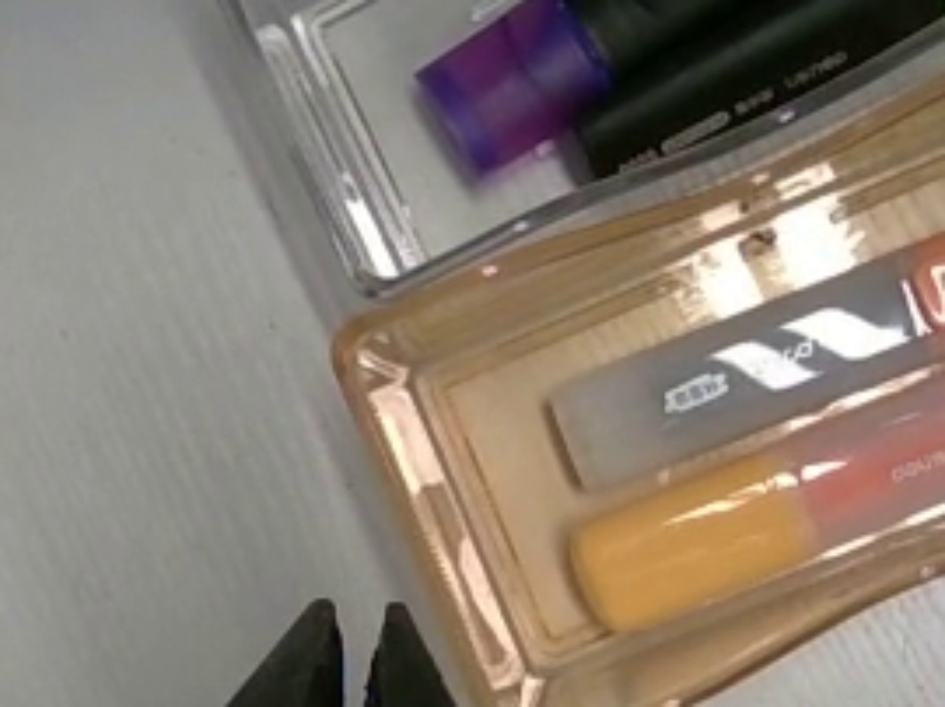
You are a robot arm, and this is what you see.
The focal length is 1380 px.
Q: Estimate the distance from the camera to the purple cap. I need it in centimeters. Digits only.
A: 27.1
Q: Is the purple cap more than 6 centimetres wide, edge to edge? Return a boolean.
A: False
